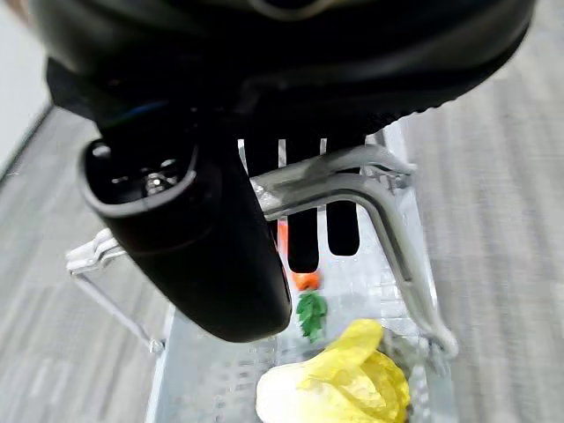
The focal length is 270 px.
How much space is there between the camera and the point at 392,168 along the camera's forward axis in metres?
0.116

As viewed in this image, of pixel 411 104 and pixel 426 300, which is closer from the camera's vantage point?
pixel 411 104

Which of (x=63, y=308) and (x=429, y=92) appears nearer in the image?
(x=429, y=92)

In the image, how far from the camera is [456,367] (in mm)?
492

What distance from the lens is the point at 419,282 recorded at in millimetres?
100

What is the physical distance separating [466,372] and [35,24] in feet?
2.161

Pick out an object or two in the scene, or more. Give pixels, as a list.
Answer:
- handles (352,181)

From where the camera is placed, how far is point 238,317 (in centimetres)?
6.9

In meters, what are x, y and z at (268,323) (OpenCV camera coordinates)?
(-0.004, 0.030, 0.077)

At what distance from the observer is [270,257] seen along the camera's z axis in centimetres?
6.9

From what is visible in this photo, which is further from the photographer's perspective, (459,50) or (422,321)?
(422,321)

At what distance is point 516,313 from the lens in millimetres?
496

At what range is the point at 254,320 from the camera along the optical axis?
7.2 cm

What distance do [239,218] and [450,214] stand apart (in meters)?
0.698

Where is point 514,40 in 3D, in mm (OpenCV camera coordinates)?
(46, -35, 52)

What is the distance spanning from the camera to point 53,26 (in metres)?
0.043

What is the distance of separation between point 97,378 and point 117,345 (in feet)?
0.342

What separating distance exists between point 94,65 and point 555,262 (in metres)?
0.737
